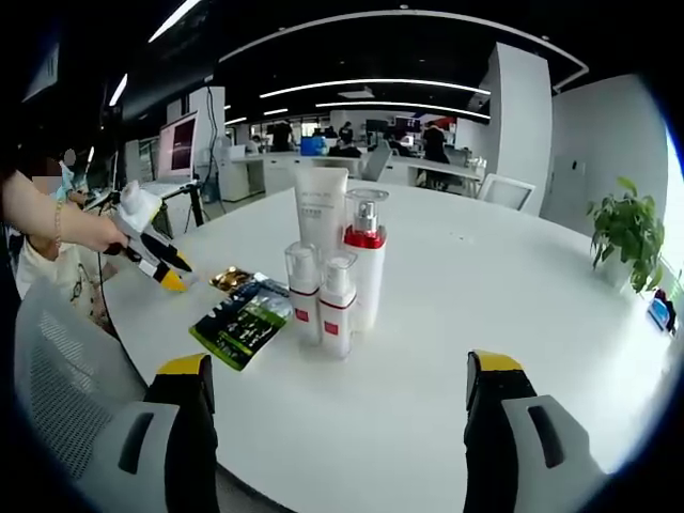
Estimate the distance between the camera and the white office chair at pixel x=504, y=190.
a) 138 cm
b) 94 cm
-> b)
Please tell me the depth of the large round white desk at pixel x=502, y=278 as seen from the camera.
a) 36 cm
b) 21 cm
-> a)
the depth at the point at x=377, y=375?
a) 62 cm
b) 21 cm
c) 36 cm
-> b)
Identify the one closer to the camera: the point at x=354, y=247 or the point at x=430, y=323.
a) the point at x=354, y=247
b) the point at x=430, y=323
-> a)
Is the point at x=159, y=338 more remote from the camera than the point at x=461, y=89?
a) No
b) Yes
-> a)
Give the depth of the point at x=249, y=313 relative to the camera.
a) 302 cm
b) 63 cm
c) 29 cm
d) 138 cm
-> c)
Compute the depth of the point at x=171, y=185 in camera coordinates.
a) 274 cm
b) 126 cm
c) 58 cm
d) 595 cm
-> c)
